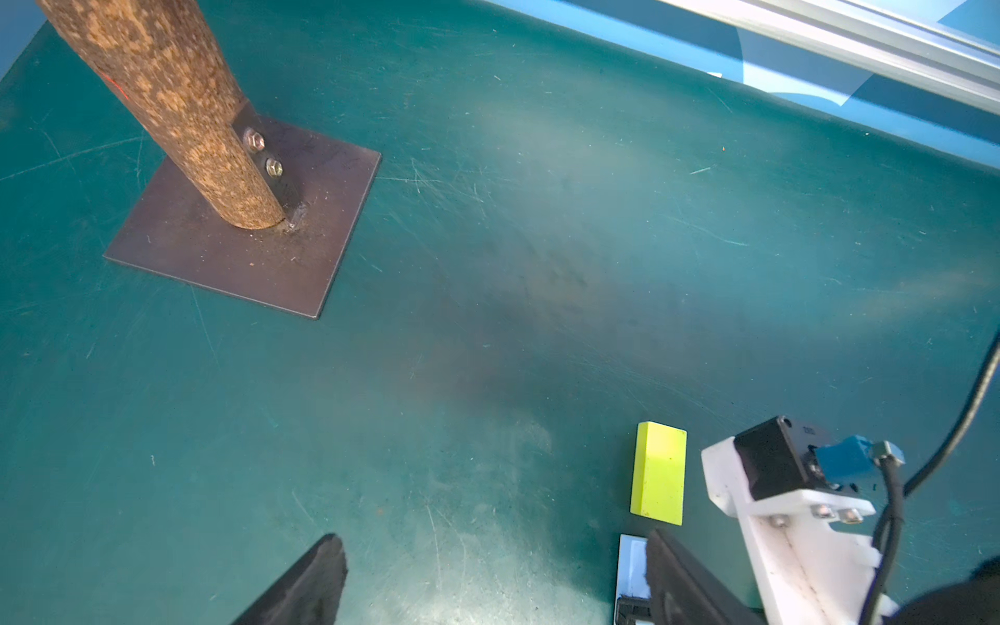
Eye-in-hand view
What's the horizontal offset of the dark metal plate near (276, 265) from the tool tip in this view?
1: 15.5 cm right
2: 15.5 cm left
2: 15.5 cm left
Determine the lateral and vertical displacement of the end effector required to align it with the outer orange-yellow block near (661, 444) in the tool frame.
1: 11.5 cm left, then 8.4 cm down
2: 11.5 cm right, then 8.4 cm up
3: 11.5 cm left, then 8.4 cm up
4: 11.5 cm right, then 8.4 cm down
4: 11.5 cm right, then 8.4 cm down
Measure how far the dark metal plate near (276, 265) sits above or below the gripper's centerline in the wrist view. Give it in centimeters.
1.5 cm up
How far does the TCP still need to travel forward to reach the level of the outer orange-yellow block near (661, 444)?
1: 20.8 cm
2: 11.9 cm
2: 11.9 cm
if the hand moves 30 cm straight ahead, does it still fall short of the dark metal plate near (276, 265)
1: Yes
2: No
2: No
